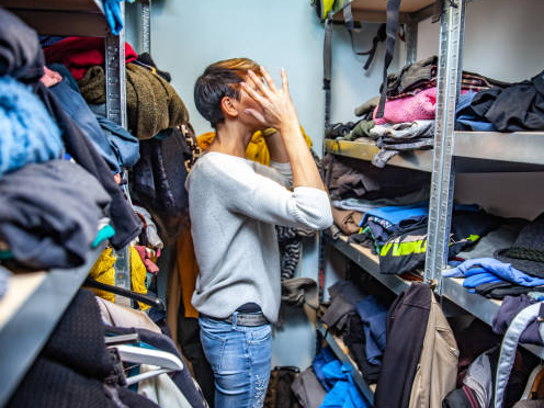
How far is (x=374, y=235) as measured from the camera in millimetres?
1424

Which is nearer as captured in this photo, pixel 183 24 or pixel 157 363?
pixel 157 363

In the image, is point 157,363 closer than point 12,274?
No

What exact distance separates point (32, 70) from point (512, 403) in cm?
112

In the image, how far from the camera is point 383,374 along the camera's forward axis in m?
1.18

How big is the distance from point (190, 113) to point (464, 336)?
4.44 ft

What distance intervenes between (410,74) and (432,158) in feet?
1.01

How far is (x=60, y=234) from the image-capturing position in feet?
1.09

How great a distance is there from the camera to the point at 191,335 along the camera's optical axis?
1.74 meters

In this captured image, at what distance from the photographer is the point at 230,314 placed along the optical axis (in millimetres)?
1211

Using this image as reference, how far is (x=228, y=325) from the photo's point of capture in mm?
1224

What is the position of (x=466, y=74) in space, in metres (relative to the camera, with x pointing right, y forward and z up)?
(0.50, 1.11, 0.34)

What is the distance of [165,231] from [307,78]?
969mm

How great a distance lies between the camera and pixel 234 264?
1196 mm

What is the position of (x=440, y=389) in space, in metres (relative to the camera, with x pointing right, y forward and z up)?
(0.41, 1.06, -0.46)

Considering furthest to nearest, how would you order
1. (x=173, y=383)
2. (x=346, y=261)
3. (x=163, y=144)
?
(x=346, y=261)
(x=163, y=144)
(x=173, y=383)

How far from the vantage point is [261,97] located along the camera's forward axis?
3.93 feet

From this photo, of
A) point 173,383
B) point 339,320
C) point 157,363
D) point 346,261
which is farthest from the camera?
point 346,261

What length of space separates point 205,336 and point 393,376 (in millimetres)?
544

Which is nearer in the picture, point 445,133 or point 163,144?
point 445,133

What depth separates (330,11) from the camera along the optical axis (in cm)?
176

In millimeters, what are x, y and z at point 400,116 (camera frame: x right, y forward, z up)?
(384, 1276, 260)

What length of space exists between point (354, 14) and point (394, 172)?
727 millimetres
